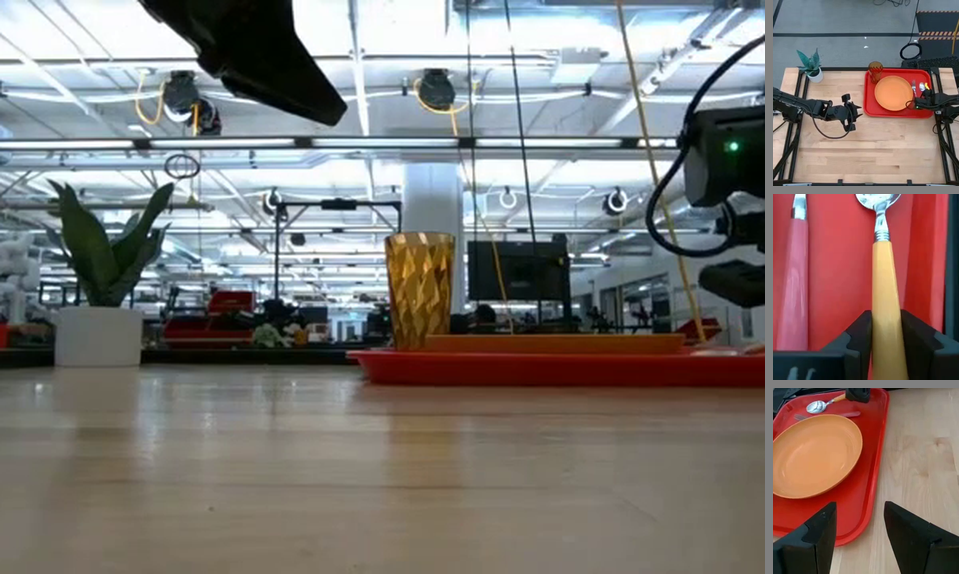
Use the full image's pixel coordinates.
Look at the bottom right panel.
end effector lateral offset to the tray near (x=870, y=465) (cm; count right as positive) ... 4.3
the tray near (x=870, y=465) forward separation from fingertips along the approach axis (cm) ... 25.7
